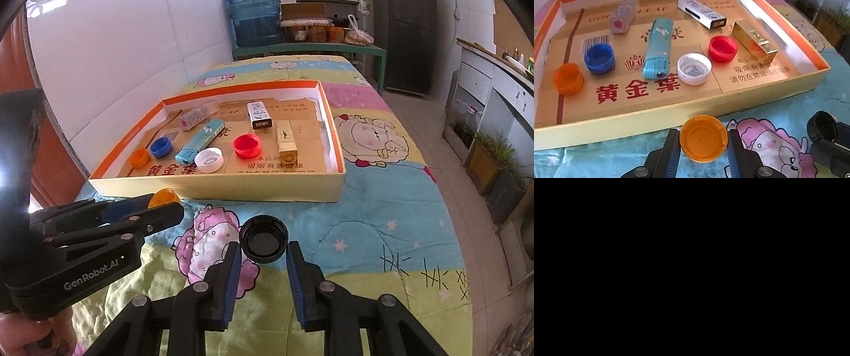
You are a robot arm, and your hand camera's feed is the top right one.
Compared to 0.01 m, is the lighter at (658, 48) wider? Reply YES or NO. YES
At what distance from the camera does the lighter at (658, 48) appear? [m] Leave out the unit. 0.18
